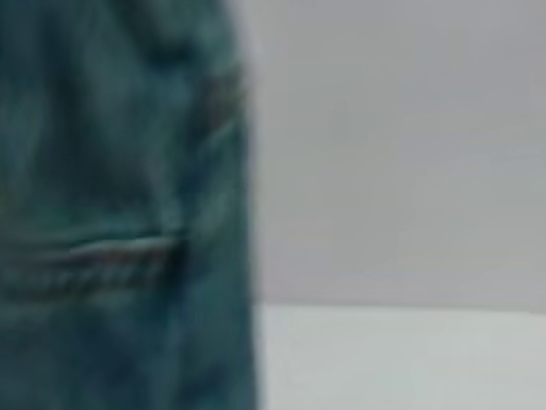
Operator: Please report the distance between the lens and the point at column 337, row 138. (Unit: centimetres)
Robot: 42.5cm.
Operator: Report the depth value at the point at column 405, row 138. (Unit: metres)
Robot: 0.413m.
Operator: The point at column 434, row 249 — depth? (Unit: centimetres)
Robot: 43.1cm.
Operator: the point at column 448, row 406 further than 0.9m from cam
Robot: No.
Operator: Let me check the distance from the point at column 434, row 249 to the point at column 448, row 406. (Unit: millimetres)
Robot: 66mm.
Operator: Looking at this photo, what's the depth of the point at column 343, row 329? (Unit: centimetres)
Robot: 44.6cm.
